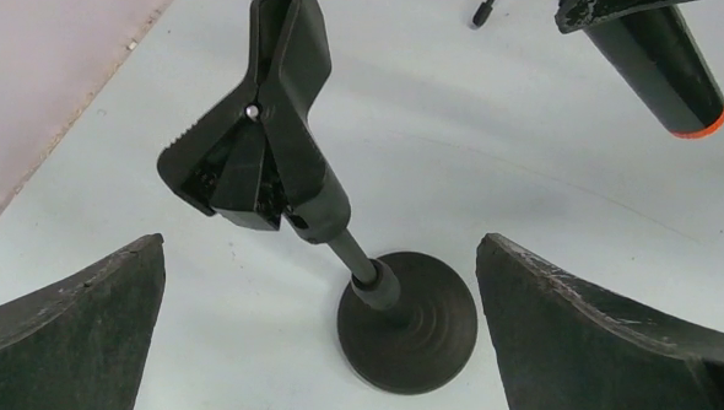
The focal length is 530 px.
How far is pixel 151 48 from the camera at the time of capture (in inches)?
24.19

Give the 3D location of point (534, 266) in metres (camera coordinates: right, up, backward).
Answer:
(0.037, -0.013, -0.117)

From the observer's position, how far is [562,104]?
0.47 metres

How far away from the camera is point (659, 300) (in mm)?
397

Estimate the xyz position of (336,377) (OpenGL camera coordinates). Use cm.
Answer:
(-2.1, -13.6, -42.6)

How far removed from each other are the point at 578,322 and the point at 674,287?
1.185 ft

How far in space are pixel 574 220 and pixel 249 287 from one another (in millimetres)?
279

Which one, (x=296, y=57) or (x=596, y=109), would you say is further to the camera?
(x=596, y=109)

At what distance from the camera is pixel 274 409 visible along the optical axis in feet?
1.40

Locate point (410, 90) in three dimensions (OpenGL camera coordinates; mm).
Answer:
(46, 111, -509)

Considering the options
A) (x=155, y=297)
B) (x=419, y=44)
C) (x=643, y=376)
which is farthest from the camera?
(x=419, y=44)

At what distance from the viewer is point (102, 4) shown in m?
0.59

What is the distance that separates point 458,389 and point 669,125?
23.1cm

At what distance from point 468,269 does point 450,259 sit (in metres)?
0.02

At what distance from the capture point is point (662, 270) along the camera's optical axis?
40.4 centimetres

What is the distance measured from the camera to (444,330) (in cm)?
40.8

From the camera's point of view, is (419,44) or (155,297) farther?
(419,44)

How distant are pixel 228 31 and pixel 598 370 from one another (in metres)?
0.59

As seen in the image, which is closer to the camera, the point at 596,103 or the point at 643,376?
the point at 643,376

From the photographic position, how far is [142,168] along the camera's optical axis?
54.8 centimetres

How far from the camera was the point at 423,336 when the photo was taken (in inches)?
16.06

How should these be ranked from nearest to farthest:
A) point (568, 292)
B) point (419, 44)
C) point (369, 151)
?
point (568, 292) < point (369, 151) < point (419, 44)

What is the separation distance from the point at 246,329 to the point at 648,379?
16.35 inches
